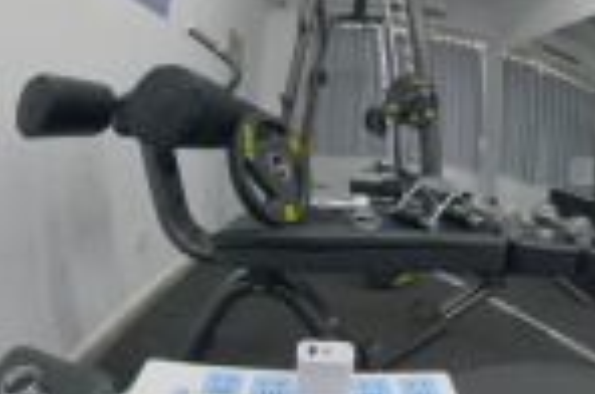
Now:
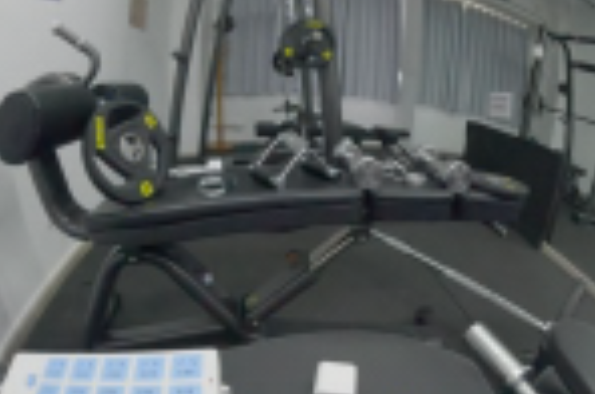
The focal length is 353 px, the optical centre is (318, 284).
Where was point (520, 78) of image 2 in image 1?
[591, 145]
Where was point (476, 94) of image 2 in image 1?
[552, 163]
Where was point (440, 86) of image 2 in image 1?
[519, 154]
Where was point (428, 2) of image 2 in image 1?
[506, 66]
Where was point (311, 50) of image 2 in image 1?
[415, 107]
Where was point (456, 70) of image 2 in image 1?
[534, 138]
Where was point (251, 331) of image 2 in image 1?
hidden
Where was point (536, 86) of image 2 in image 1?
out of view
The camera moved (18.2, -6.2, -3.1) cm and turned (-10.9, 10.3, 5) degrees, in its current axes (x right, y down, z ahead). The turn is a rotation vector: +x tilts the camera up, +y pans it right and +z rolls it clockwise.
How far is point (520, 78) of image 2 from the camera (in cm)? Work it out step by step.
Same point in image 1: (591, 145)
Lens distortion: too large to triangulate
Estimated depth: about 408.6 cm
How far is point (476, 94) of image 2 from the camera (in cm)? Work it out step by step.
Same point in image 1: (552, 163)
Lens distortion: too large to triangulate
Estimated depth: about 419.9 cm
